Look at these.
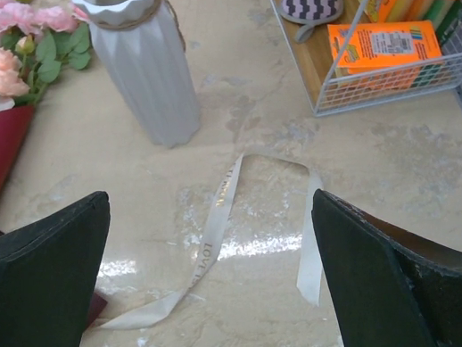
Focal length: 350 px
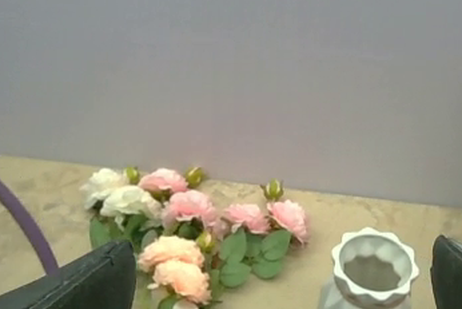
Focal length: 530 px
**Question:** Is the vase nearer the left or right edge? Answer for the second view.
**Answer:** right

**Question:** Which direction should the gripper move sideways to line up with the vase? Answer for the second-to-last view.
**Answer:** left

